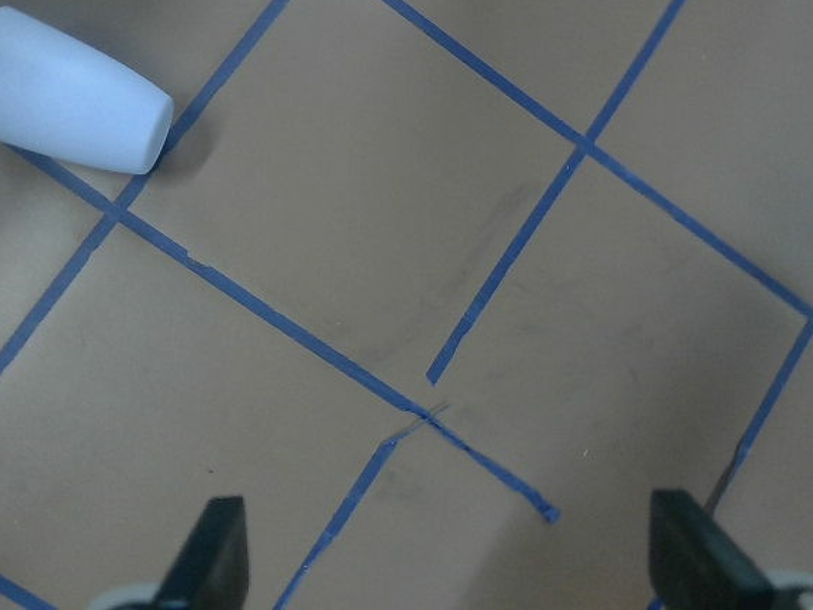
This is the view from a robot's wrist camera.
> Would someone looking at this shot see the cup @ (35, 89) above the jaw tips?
Yes.
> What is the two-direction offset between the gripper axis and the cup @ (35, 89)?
The offset is 8.6 inches left and 5.4 inches up.
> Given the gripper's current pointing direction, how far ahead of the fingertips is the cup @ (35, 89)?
It's 9.1 inches.
